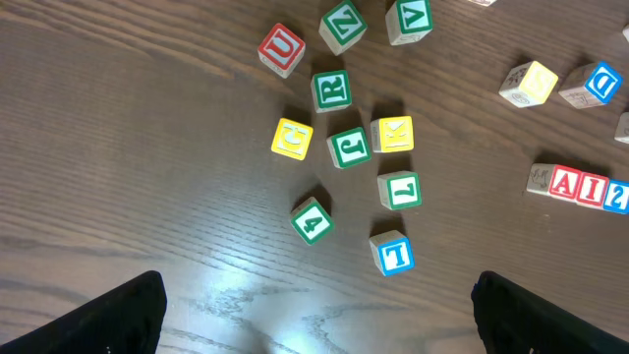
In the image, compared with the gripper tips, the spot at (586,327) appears lower.
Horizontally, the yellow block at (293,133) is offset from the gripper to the left.
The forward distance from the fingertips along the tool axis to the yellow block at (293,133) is 194 mm.
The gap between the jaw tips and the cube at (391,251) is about 211 mm.
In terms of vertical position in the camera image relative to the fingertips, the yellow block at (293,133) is further up.
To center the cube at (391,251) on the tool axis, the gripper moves 69 mm to the right and 117 mm down.
